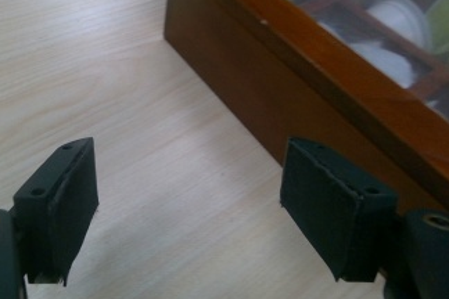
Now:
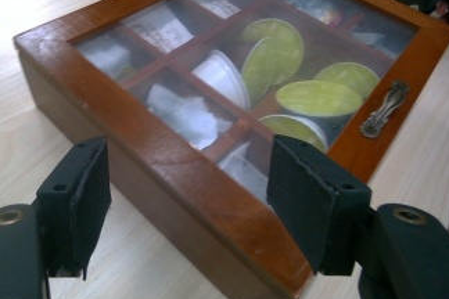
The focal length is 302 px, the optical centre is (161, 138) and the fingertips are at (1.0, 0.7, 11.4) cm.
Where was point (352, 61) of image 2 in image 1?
out of view
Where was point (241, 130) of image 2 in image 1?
[440, 81]
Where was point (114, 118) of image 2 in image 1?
[298, 38]
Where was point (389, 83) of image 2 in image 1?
out of view
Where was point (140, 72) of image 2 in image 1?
[312, 3]
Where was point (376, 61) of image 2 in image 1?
out of view
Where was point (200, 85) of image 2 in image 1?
[379, 26]
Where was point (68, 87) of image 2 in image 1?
[242, 1]
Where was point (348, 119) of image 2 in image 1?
out of view
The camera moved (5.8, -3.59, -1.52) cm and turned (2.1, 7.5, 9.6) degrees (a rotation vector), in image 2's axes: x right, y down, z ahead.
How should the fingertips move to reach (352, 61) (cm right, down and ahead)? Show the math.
Match in image 1: out of view, so can't triangulate
Depth ≈ 21.6 cm
Right of the camera ≈ 13.9 cm
Down from the camera ≈ -5.6 cm
From the fingertips = (right, down, depth) - fingertips = (13.9, -5.6, 21.6) - (1.0, 0.7, 11.4) = (12.9, -6.3, 10.2) cm
Between the fingers? no
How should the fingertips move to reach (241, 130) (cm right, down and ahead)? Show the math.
Match in image 1: (440, 81)
Lens distortion: small
Without the rotation = (440, 81) rotated by (-2.1, -7.5, -9.6) degrees = (362, 60)
Disparity in x = 362 - 241 = 121 px
Pixels from centre = 362 - 161 = 201 px
Depth = (focal length · move right - pixels from centre · move ahead) / disparity = (302 · 5.8 - 201 · (-1.52)) / 121 = (1751.6 - (-305.52)) / 121 = 2057.12 / 121 = 17.0 cm
Right of the camera = (x - centre x) · depth / focal length = (241 - 161) · 17.0 / 302 = 4.5 cm
Down from the camera = (y - centre y) · depth / focal length = (130 - 138) · 17.0 / 302 = -0.5 cm
From the fingertips = (right, down, depth) - fingertips = (4.5, -0.5, 17.0) - (1.0, 0.7, 11.4) = (3.5, -1.2, 5.6) cm
Between the fingers? no
